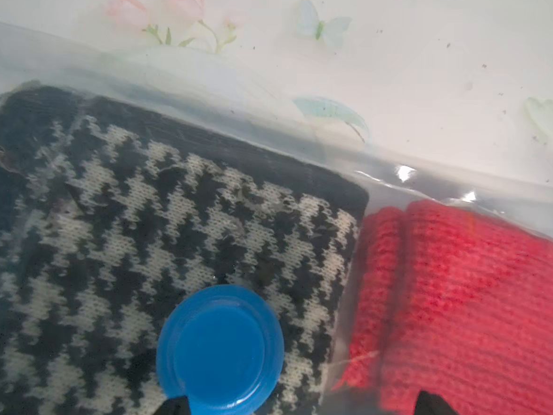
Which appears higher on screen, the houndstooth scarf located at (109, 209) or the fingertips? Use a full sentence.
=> The houndstooth scarf located at (109, 209) is higher in the picture.
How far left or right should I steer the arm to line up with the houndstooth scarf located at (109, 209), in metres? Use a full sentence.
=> The horizontal offset in the image from the tool tip to the houndstooth scarf located at (109, 209) is 0.084 m to the left.
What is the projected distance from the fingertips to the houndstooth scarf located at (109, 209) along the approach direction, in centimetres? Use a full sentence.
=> In the pointing direction, the distance still to close between the jaws and the houndstooth scarf located at (109, 209) is 6.2 cm.
